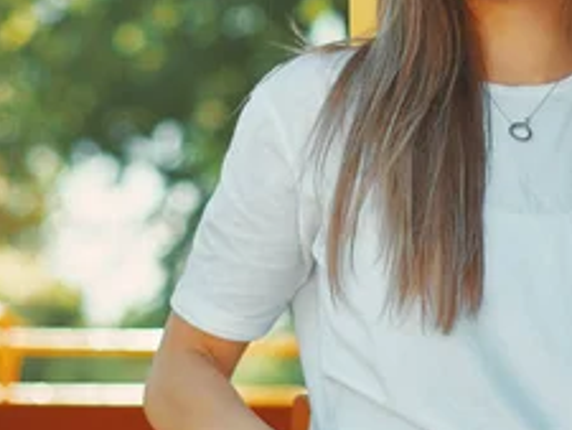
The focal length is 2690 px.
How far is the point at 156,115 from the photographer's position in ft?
45.4

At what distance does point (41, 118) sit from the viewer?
14.5 meters

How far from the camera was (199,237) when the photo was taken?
94.4 inches

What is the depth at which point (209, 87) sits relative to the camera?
44.5ft

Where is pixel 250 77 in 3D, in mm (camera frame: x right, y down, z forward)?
(-179, -690, 13494)

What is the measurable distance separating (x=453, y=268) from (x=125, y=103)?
1176 cm

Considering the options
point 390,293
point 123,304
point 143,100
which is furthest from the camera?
point 123,304

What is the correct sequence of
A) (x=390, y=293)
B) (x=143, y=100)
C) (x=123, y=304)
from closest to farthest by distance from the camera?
(x=390, y=293), (x=143, y=100), (x=123, y=304)

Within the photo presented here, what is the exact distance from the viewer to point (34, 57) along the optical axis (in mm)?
14825

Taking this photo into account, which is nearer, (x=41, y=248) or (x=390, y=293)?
(x=390, y=293)

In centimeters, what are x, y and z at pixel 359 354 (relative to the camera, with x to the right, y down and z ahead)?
(6, 12, 231)

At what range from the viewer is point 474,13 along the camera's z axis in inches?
95.9

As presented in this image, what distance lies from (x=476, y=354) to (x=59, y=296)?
2099cm

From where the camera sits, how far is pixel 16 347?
25.2 ft

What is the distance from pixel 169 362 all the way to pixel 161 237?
12.4m

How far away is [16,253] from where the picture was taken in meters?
22.0

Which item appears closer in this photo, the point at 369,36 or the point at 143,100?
the point at 369,36

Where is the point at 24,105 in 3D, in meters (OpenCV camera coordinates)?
(-1.43, -0.60, 14.71)

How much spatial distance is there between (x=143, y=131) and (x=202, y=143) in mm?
370

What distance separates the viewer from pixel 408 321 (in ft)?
7.45

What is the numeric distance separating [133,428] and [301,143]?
2352 mm

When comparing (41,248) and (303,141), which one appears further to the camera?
(41,248)

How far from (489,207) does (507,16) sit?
0.21 metres
